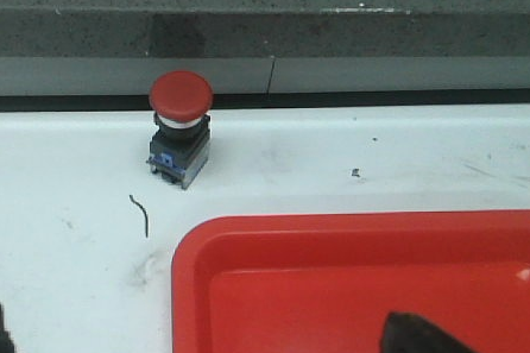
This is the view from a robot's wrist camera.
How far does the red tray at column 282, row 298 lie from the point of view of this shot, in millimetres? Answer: The red tray at column 282, row 298 sits about 361mm away.
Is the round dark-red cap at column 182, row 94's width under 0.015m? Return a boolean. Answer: false
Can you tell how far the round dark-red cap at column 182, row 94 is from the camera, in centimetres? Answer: About 34.8cm.
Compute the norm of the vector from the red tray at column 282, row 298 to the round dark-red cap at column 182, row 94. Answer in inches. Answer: About 5.5in, straight-line.
